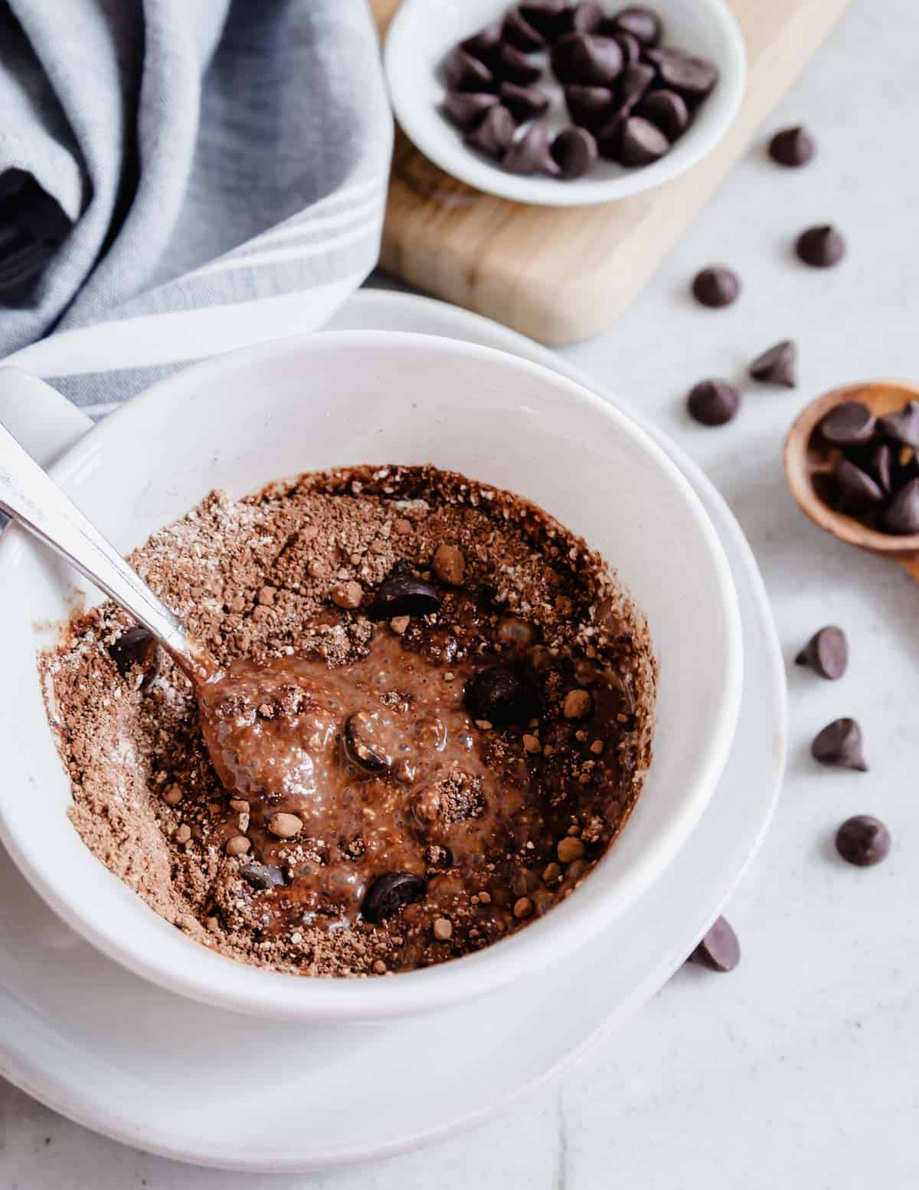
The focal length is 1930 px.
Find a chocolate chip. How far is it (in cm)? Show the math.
Pixel: (403, 598)
Edge pixels: (367, 608), (436, 593)
Apparent size = √((436 - 367)² + (608 - 593)²) = 71 px
Physical size ≈ 1.0 cm
Depth = focal length × physical size / apparent size = 1930 × 1.0 / 71 = 27.2 cm
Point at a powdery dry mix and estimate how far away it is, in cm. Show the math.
Pixel: (411, 804)
Edge pixels: (69, 772), (654, 667)
Apparent size = √((654 - 69)² + (772 - 667)²) = 594 px
Physical size ≈ 8.3 cm
Depth = focal length × physical size / apparent size = 1930 × 8.3 / 594 = 27.0 cm
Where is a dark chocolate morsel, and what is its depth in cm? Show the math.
Pixel: (685, 73)
Edge pixels: (645, 53), (714, 88)
Apparent size = √((714 - 645)² + (88 - 53)²) = 77 px
Physical size ≈ 1.4 cm
Depth = focal length × physical size / apparent size = 1930 × 1.4 / 77 = 35.1 cm
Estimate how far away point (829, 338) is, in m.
0.353
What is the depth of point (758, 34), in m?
0.355
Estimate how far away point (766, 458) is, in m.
0.341
